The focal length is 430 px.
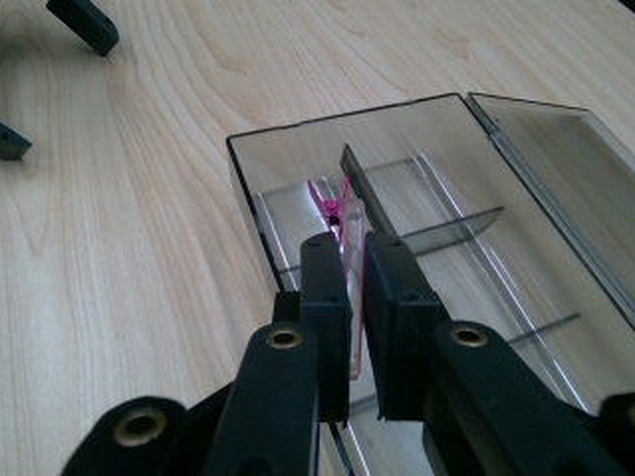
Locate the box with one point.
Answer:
(245, 175)

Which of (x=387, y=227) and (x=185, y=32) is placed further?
(x=185, y=32)

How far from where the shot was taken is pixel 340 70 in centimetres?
29.5

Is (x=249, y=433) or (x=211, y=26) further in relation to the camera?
(x=211, y=26)

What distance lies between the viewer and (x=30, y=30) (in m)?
0.282

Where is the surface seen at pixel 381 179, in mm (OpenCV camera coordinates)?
(37, -33, 247)

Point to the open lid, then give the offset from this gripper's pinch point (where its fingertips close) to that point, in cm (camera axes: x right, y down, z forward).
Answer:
[590, 187], offset (15.8, -3.7, 14.9)

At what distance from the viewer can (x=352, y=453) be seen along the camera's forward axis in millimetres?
168

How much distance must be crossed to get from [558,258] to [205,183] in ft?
0.585

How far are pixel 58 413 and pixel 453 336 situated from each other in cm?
16.6

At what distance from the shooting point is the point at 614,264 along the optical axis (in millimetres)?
234

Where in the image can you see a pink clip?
(348, 225)

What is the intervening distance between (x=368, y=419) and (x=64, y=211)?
0.176 m

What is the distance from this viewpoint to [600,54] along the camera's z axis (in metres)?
0.339

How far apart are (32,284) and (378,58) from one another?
25.4 cm

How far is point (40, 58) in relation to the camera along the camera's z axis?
270 millimetres

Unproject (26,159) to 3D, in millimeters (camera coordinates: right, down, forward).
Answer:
(-156, -42, 229)

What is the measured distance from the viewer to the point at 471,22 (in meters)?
0.343

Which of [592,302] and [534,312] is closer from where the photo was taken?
[592,302]

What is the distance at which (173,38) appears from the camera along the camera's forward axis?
0.963 ft
